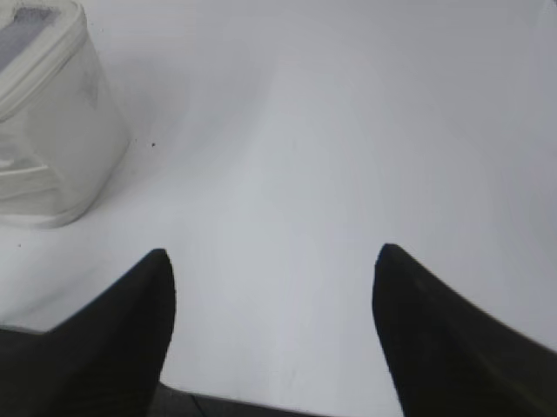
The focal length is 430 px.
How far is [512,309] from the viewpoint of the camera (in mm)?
332

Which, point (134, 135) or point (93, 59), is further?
point (134, 135)

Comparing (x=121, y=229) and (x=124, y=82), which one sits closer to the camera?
(x=121, y=229)

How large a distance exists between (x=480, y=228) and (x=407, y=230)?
0.208ft

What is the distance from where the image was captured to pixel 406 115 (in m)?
0.444

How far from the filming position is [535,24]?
531 mm

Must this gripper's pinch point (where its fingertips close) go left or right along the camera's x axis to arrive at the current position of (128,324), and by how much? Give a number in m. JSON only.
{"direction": "left", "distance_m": 0.029}

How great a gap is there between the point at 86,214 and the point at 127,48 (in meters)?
0.224

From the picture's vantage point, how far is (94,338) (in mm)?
77

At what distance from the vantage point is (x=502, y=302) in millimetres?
335

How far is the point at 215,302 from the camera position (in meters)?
0.332

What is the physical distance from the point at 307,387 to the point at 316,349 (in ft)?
0.087

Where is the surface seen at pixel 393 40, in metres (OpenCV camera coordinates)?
(0.135, -0.182, 0.512)

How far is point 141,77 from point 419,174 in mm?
311

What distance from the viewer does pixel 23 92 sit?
0.269 m

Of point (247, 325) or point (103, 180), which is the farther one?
point (103, 180)

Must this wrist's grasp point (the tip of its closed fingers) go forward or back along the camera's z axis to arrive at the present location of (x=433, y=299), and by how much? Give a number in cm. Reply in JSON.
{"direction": "back", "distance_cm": 3.2}

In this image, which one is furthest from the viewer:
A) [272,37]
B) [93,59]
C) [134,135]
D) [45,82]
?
[272,37]

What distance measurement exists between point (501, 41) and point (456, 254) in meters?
0.303

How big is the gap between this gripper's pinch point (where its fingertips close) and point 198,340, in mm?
220

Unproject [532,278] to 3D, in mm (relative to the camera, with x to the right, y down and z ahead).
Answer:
(203, 69, 347)

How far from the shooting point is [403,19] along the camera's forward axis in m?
0.533

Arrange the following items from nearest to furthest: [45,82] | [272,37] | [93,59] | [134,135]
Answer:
[45,82], [93,59], [134,135], [272,37]

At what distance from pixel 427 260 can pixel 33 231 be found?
33.2 centimetres

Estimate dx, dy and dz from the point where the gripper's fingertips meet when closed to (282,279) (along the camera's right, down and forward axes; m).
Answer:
(0.003, 0.044, 0.222)

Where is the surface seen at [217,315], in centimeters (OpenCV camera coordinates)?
(-4.8, 9.4, 32.7)

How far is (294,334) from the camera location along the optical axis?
319 mm
